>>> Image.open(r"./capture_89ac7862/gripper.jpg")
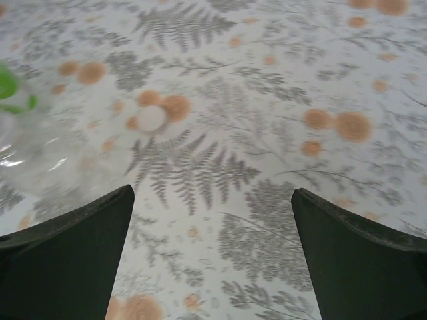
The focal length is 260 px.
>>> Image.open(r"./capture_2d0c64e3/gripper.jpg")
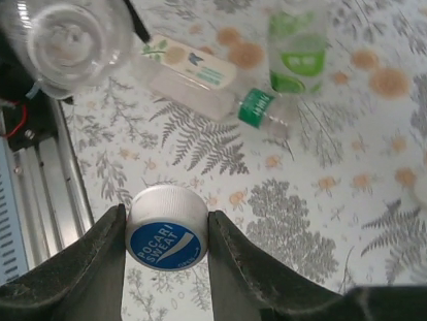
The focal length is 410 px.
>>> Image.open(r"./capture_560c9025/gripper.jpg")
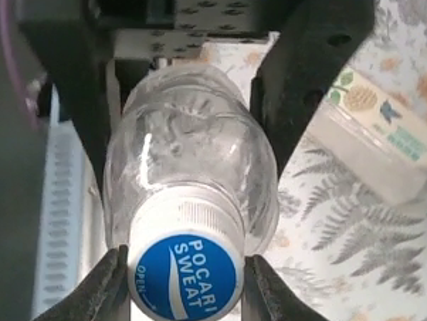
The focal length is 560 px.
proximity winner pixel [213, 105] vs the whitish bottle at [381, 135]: Pixel [213, 105]
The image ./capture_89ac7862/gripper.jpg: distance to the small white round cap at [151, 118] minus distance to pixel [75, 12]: -0.110m
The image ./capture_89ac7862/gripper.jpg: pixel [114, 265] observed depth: 0.123m
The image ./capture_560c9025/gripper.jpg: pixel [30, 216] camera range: 0.534m
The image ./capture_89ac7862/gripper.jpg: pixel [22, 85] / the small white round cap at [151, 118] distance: 0.166m
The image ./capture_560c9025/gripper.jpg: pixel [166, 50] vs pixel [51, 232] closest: Pixel [166, 50]
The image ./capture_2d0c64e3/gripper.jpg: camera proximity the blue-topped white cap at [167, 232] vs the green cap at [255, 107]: The blue-topped white cap
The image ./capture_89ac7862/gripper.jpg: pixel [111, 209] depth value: 0.118m
